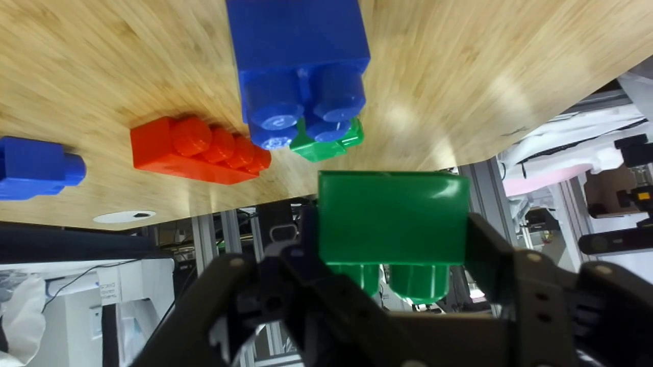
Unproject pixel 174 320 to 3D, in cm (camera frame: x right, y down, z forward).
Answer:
(-3.6, 3.2, 8.9)

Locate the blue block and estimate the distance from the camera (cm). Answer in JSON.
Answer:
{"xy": [302, 38], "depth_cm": 17.5}

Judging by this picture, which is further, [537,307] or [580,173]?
[580,173]

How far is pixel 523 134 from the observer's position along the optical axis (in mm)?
562

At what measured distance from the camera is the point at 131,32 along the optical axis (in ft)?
0.60

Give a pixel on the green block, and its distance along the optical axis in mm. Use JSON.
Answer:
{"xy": [391, 216], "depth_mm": 150}

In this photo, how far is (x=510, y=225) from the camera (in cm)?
78.0

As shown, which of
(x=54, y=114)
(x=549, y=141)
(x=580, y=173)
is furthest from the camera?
(x=580, y=173)

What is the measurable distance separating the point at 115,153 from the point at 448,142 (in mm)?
409

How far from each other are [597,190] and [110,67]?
1.50 meters

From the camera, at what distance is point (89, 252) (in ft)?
2.88

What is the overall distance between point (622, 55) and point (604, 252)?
266mm

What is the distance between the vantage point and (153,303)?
1.14 metres

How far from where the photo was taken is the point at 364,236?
0.492 ft

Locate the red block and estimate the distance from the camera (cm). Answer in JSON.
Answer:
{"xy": [196, 156], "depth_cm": 30.1}

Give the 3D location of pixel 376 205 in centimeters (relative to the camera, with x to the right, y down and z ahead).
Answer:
(2.0, 0.8, 15.0)

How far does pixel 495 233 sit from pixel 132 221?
683 millimetres

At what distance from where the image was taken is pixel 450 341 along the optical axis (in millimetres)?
87

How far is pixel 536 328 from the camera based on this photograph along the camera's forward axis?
0.08 m

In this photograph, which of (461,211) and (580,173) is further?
(580,173)

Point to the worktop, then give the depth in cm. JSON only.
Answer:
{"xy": [434, 102], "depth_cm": 35.7}
